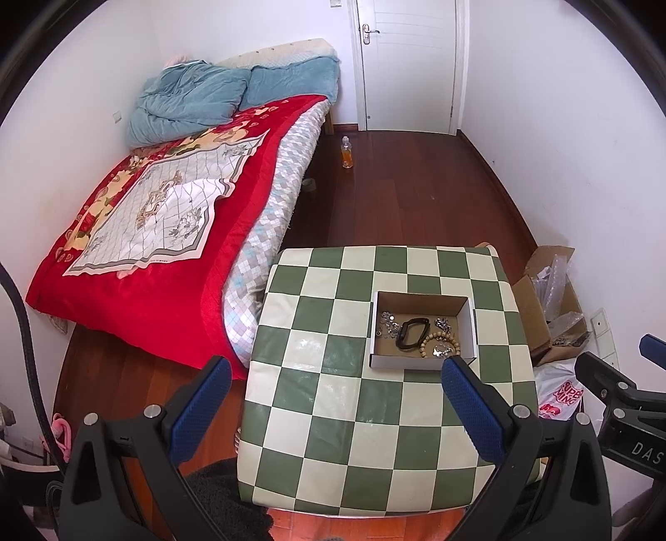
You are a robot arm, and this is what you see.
Distance, the shallow cardboard box at pixel (420,361) to the red quilt at pixel (173,305)? Round it.
The Euclidean distance from the shallow cardboard box at pixel (420,361) to the red quilt at pixel (173,305) measures 51 cm.
Let me know the depth of the black wristband at pixel (409,333). Round it.
The range from the camera to the black wristband at pixel (409,333) is 45 cm.
Which of these is closer to the viewer: the orange drink bottle at pixel (347,152) or the green-and-cream checkered table at pixel (333,420)?
The orange drink bottle at pixel (347,152) and the green-and-cream checkered table at pixel (333,420) differ in depth, and the closer of them is the green-and-cream checkered table.
Calculate the distance from the black wristband at pixel (409,333) to point (327,268). Round it.
A string stretched from the black wristband at pixel (409,333) to point (327,268) would measure 23 cm.
Which of these is closer to the viewer: point (483,108) or the shallow cardboard box at pixel (420,361)?
Checking point (483,108) against the shallow cardboard box at pixel (420,361), the one with less depth is the shallow cardboard box at pixel (420,361).
Which is closer to where the photo was taken from, point (287,131) or the red quilt at pixel (173,305)?
Of point (287,131) and the red quilt at pixel (173,305), the lower depth value goes to the red quilt at pixel (173,305).
